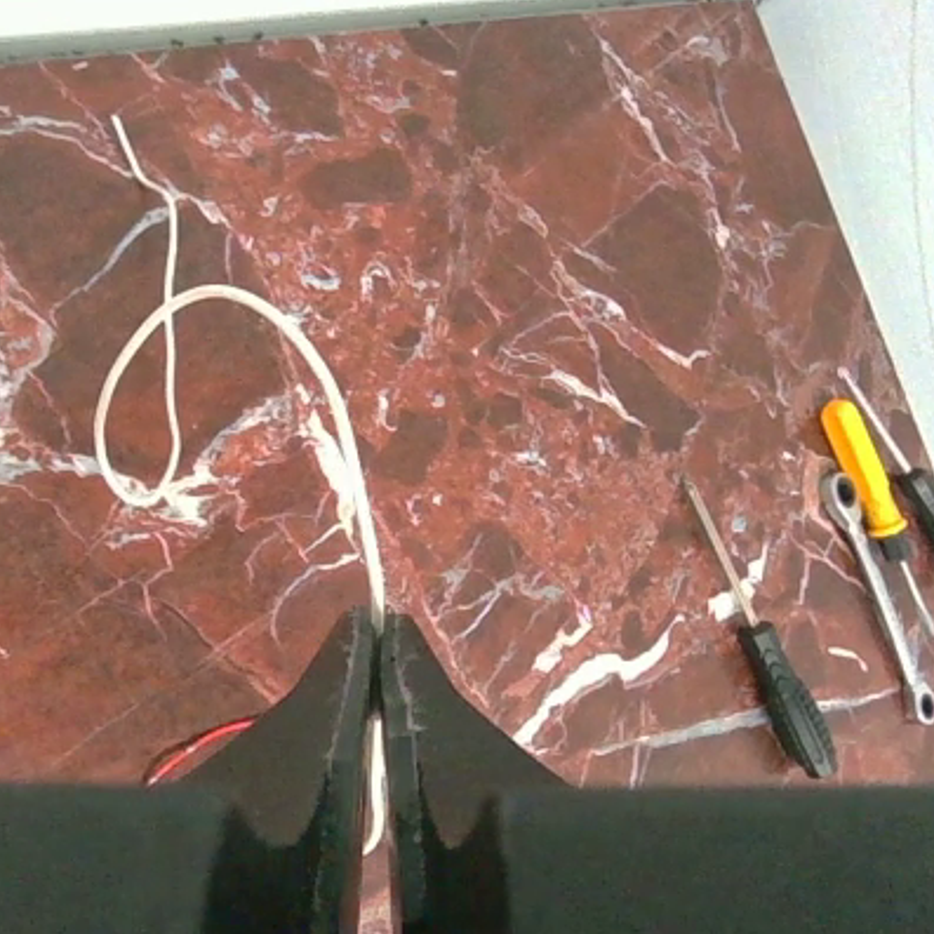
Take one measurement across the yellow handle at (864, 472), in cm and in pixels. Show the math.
Physical size ≈ 7.5 cm
Opposite edges: (833, 400), (892, 536)
Apparent size = √((892 − 833)² + (536 − 400)²) = 148 px
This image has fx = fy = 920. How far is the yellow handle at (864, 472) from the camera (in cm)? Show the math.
Depth = focal length × physical size ÷ apparent size = 920 × 7.5 ÷ 148 = 46.6 cm
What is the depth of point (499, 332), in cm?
37.0
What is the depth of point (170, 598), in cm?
28.3
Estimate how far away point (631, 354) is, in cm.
40.6
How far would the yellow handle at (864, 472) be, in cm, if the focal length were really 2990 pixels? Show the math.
Depth = focal length × physical size ÷ apparent size = 2990 × 7.5 ÷ 148 = 151.5 cm
